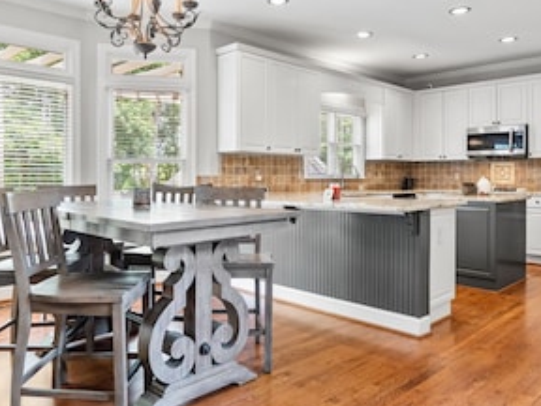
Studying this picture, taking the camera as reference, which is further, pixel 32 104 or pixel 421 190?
pixel 421 190

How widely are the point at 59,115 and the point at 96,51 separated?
684 mm

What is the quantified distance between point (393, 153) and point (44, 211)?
512 cm

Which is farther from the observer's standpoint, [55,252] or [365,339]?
[365,339]

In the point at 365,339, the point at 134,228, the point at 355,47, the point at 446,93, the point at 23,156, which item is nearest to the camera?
the point at 134,228

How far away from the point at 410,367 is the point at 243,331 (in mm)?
994

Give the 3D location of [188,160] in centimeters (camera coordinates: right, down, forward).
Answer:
(-81, -42, 470)

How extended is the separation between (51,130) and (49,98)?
280 millimetres

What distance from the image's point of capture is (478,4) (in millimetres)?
4240

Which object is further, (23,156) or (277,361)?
(23,156)

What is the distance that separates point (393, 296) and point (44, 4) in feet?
12.1

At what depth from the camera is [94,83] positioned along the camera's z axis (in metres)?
4.32

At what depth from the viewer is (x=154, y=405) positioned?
7.08ft

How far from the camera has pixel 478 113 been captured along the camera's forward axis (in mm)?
6467

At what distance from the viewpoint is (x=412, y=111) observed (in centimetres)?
710

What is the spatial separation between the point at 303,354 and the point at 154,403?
108cm

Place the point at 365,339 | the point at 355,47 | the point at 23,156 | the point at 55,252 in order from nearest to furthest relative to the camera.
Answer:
the point at 55,252 < the point at 365,339 < the point at 23,156 < the point at 355,47

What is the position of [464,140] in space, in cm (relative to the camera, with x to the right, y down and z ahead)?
(257, -86, 661)

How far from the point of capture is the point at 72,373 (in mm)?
2658

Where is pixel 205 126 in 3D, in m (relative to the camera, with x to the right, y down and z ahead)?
(-0.66, -0.76, 4.75)

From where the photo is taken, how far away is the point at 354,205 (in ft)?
11.8

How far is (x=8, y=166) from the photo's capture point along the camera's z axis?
3908 millimetres

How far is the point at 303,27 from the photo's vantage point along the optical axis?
4.88m
